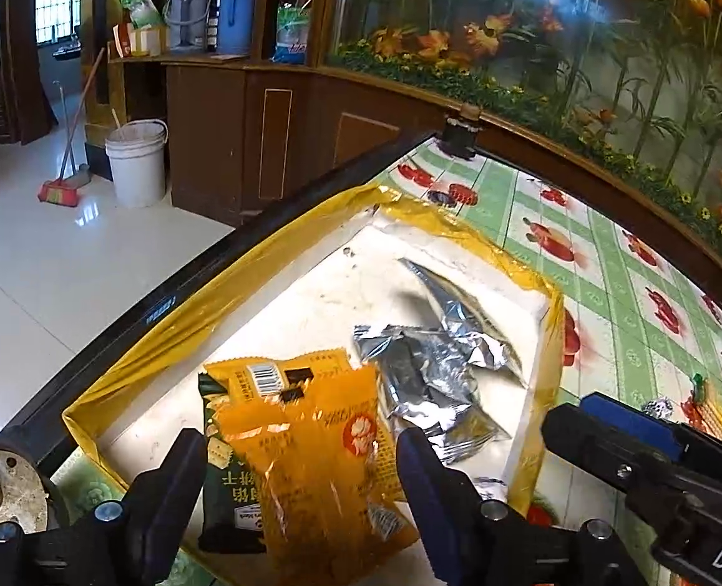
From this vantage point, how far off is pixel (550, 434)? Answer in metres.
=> 0.122 metres
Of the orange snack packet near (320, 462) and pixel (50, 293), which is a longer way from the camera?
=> Pixel (50, 293)
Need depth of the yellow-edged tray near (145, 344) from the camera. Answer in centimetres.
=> 15.5 centimetres
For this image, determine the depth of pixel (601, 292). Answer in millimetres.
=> 387 millimetres
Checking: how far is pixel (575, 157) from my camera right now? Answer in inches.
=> 43.0 inches
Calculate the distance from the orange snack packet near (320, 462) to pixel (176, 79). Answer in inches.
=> 64.7 inches
